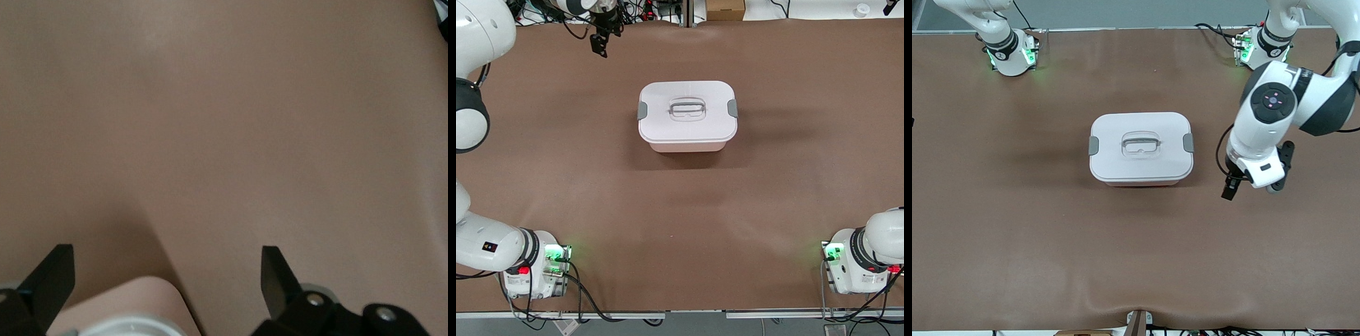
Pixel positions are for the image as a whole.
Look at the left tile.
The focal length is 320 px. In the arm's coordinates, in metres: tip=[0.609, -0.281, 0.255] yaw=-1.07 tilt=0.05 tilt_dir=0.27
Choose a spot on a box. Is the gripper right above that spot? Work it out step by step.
Box: pixel (136, 303)
Spot straight below the gripper: (177, 184)
Offset right in the image ≈ -0.043 m
Offset up in the image ≈ -0.110 m
Image right, in the arm's axes = (cos(yaw), sin(yaw)) = (cos(-1.07), sin(-1.07)) = (0.480, -0.877)
Image up, in the arm's axes = (-sin(yaw), cos(yaw)) = (0.877, 0.480)
Move = offset right · image right + offset up · image up = -0.043 · (0.480, -0.877) + (-0.110) · (0.877, 0.480) = (-0.117, -0.015) m
Goal = tip + move = (0.609, -0.281) + (-0.117, -0.015) = (0.492, -0.296) m
Length of the move = √((-0.117)² + (-0.015)²) = 0.118 m
Lined up (within 0.02 m)? 0.118 ≥ 0.02, so no
